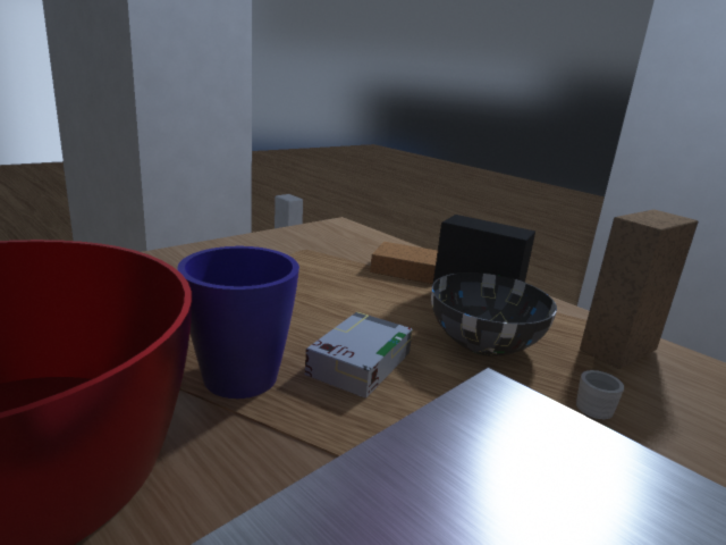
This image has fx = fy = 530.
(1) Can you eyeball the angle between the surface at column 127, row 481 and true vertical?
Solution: 18 deg
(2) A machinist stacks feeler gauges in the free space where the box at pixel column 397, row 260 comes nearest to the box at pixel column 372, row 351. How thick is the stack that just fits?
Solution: 16.0 centimeters
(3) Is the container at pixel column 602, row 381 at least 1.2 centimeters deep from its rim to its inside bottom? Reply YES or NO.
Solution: YES
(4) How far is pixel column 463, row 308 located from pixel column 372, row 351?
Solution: 14.7 centimeters
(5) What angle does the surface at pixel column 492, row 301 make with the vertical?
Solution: 32 deg
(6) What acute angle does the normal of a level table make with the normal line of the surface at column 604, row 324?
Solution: 90 deg
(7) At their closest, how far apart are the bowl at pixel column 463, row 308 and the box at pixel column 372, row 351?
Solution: 2.7 centimeters
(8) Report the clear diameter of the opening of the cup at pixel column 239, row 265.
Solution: 7.6 centimeters
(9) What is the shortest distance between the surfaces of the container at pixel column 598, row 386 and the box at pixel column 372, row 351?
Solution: 14.0 centimeters
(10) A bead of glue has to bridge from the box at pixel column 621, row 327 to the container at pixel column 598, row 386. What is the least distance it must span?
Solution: 6.3 centimeters
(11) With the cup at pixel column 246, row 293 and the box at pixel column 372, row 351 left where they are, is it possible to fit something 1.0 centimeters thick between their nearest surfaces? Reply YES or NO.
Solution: YES
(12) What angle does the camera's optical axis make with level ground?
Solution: 22 deg
